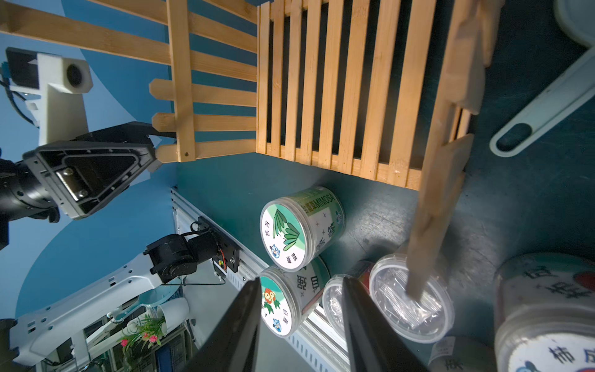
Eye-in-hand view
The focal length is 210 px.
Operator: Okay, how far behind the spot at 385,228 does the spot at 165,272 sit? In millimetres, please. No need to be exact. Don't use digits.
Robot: one hundred ninety-seven millimetres
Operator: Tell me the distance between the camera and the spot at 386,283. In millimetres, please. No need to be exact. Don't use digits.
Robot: two hundred three millimetres
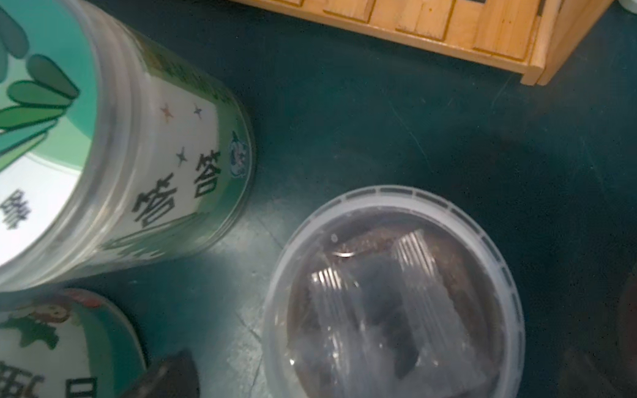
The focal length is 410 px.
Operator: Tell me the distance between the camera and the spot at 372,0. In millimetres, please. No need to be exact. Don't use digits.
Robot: one hundred sixty-five millimetres
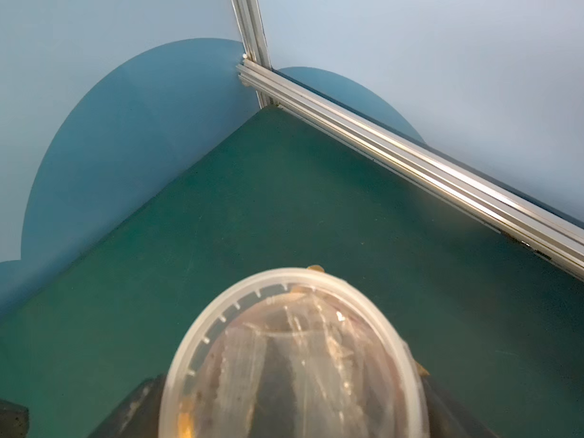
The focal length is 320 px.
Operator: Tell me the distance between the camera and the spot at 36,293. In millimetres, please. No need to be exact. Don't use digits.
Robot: five hundred thirty-two millimetres
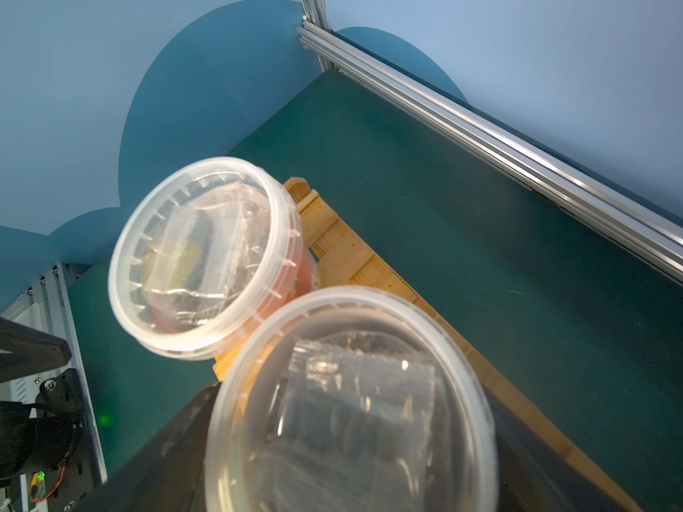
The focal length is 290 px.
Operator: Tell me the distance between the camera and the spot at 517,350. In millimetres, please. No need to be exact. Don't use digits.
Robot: three hundred sixty-six millimetres
